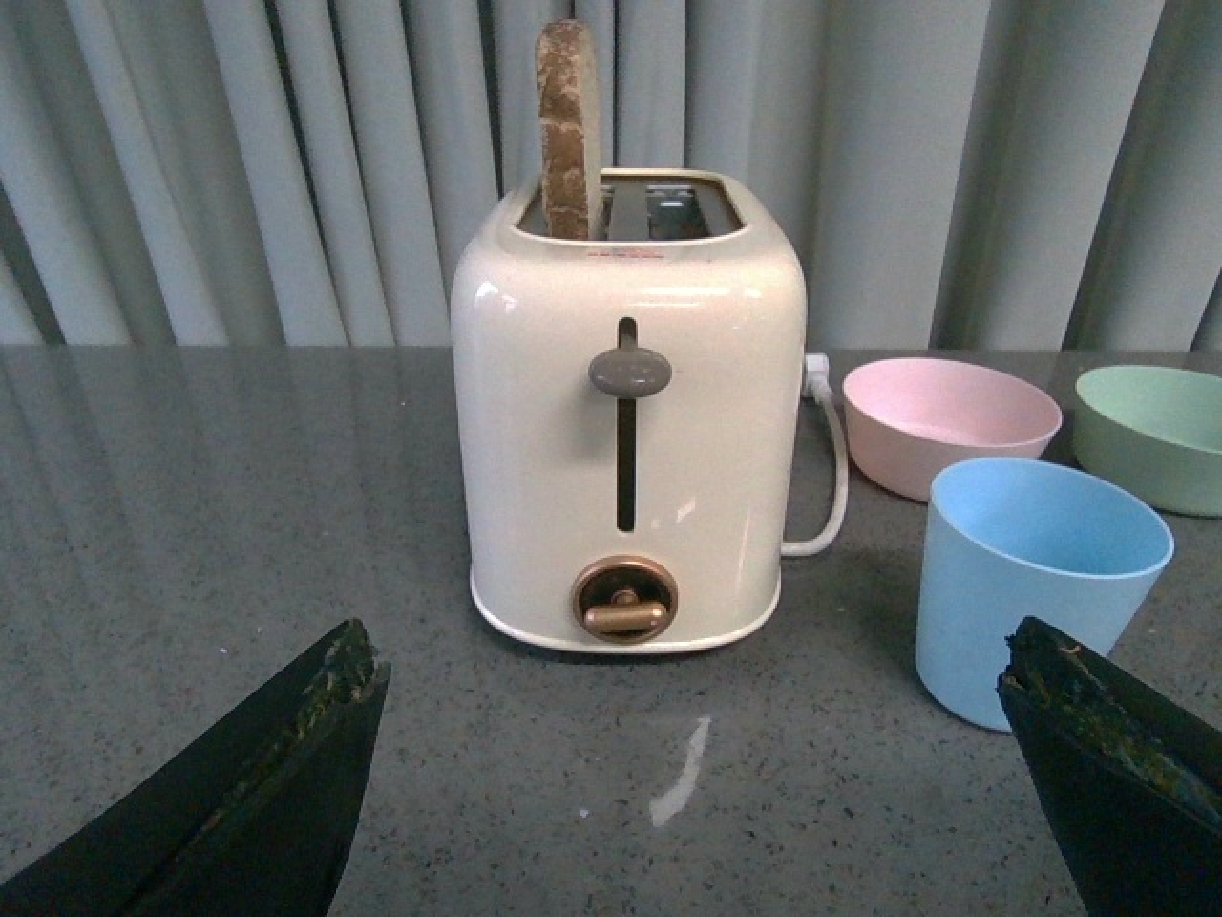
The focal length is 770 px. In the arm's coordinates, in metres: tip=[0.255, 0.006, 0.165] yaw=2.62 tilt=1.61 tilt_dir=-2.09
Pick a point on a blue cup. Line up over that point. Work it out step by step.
Blue cup: at (1032, 583)
Where the gripper would land: below the picture
Error right in the picture ~ 0.125 m
Error up in the picture ~ 0.112 m
Picture right, in the arm's axes = (cos(yaw), sin(yaw)) = (cos(2.62), sin(2.62)) = (-0.867, 0.498)
Picture up, in the arm's axes = (-sin(yaw), cos(yaw)) = (-0.498, -0.867)
Move = error right * picture right + error up * picture up = 0.125 * (-0.867, 0.498) + 0.112 * (-0.498, -0.867) = (-0.164, -0.035) m
Target = tip + move = (0.255, 0.006) + (-0.164, -0.035) = (0.091, -0.029) m
Distance to move = sqrt((-0.164)**2 + (-0.035)**2) = 0.168 m
Lined up before the move (within 0.02 m)? 0.168 >= 0.02, so no
